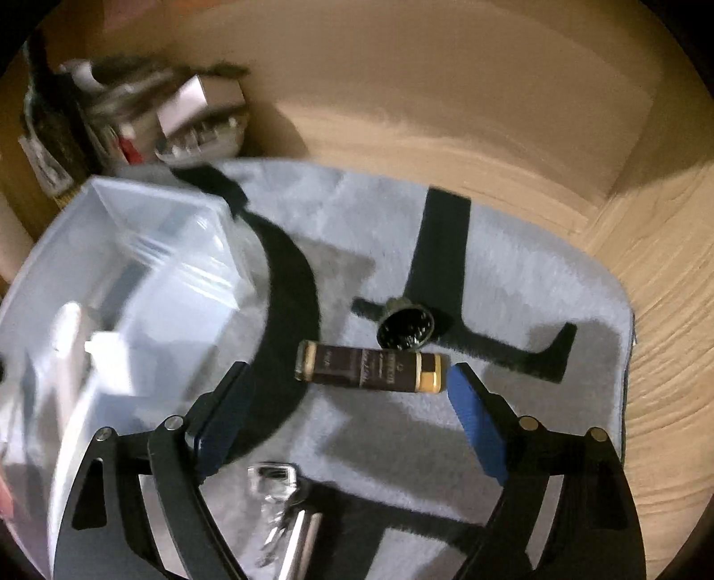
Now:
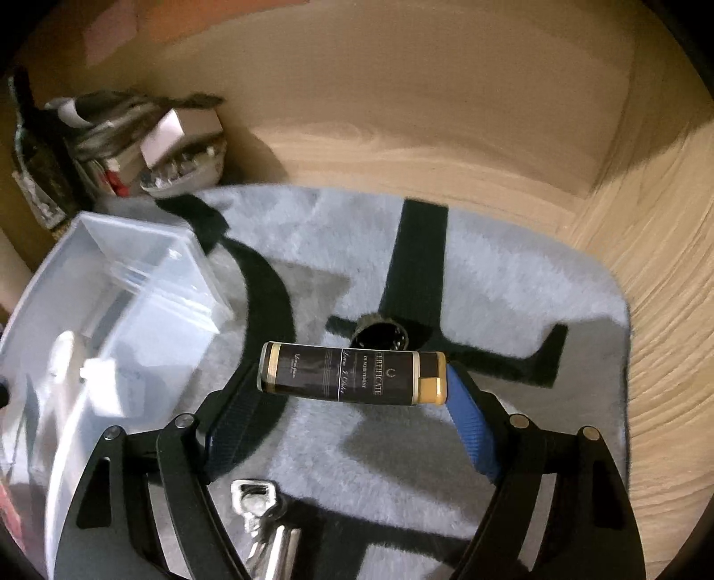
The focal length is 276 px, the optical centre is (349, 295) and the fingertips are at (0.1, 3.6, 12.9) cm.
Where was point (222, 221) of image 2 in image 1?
[242, 195]
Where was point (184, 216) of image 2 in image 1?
[201, 186]
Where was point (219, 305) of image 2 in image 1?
[242, 280]
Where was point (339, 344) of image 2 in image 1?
[365, 327]
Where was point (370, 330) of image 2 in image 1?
[398, 315]
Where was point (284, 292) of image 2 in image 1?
[309, 270]
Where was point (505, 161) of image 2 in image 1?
[526, 160]
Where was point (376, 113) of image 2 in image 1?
[402, 99]
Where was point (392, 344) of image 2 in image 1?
[417, 330]
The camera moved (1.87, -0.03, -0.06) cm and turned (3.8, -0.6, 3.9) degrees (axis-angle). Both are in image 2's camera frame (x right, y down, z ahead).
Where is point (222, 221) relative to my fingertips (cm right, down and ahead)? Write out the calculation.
In image 1: (242, 195)
Lens distortion: too large to triangulate
Estimated depth ≈ 23.3 cm
Right of the camera ≈ -11.9 cm
Down from the camera ≈ -6.9 cm
From the fingertips = (right, down, depth) - fingertips = (-11.9, -6.9, 23.3) - (0.1, 3.6, 12.9) = (-12.0, -10.5, 10.4) cm
Is that point where the fingertips would close? no
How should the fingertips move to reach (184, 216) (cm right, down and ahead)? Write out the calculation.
In image 1: (201, 186)
Lens distortion: too large to triangulate
Estimated depth ≈ 23.3 cm
Right of the camera ≈ -16.6 cm
Down from the camera ≈ -8.0 cm
From the fingertips = (right, down, depth) - fingertips = (-16.6, -8.0, 23.3) - (0.1, 3.6, 12.9) = (-16.7, -11.6, 10.4) cm
Is that point where the fingertips would close? no
